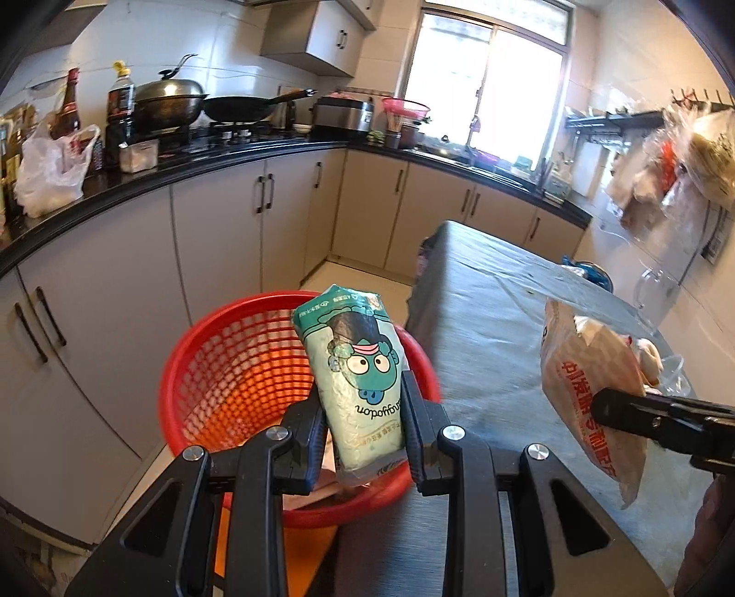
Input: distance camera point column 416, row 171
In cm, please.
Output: 136.3 cm
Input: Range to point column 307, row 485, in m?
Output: 0.066 m
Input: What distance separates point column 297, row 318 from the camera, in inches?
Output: 4.5 in
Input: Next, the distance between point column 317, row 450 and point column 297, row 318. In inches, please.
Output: 2.2 in
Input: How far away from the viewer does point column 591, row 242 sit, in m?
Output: 1.122 m
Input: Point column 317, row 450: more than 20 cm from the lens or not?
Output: No
